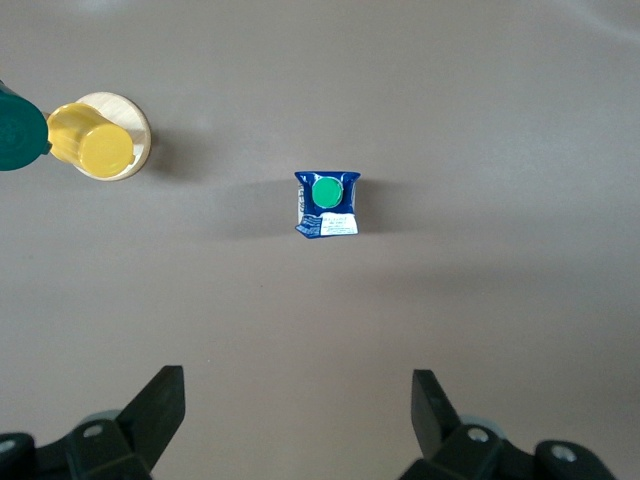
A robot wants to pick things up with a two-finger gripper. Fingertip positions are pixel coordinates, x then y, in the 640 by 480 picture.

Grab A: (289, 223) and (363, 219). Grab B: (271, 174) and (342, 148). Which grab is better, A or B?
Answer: A

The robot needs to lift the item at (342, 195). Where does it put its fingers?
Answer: [[291, 204], [363, 203]]

